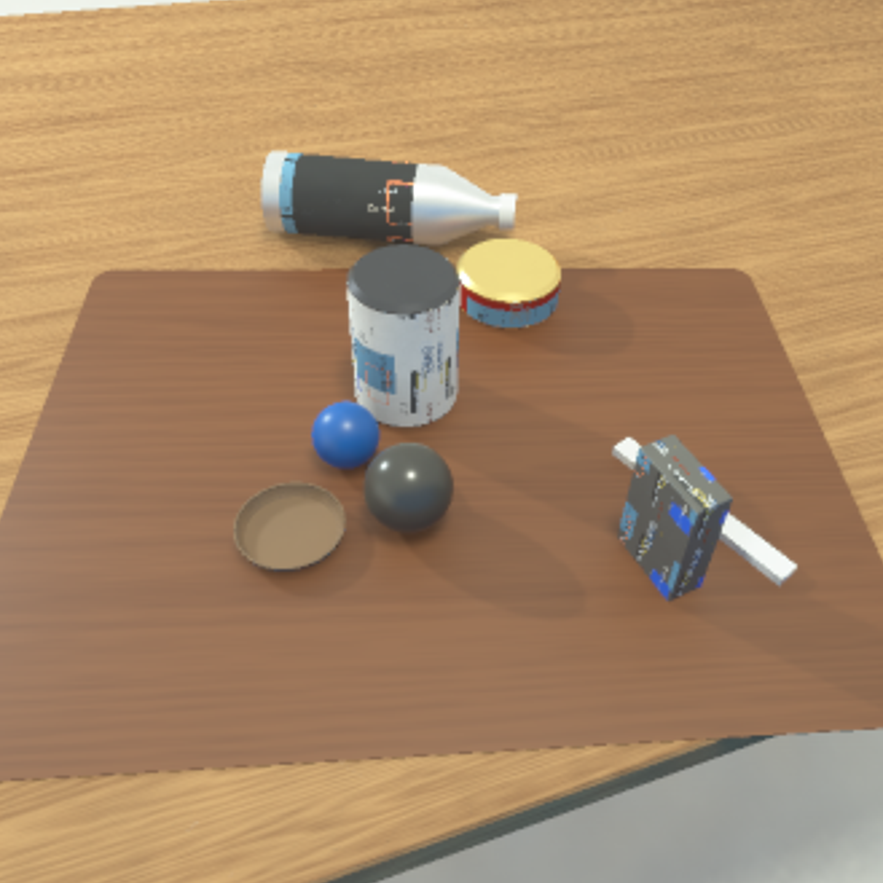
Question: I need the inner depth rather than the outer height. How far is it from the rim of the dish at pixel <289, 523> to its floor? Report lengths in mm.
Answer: 8

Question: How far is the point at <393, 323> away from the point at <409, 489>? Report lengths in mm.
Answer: 109

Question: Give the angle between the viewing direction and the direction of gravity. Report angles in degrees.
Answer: 44

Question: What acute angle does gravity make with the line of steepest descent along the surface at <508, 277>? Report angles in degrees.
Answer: 90

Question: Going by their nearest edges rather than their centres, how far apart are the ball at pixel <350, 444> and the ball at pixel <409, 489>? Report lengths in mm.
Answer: 17

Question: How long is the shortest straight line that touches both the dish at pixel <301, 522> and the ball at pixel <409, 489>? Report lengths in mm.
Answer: 16

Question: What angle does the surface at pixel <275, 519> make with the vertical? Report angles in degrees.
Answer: 89

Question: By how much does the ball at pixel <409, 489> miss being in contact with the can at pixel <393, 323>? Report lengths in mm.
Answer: 49

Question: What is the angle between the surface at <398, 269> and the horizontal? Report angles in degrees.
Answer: 0

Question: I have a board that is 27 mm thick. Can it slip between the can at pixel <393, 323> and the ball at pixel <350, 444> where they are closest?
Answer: No

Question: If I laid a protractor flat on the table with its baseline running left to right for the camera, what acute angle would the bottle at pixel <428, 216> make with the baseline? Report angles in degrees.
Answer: 6

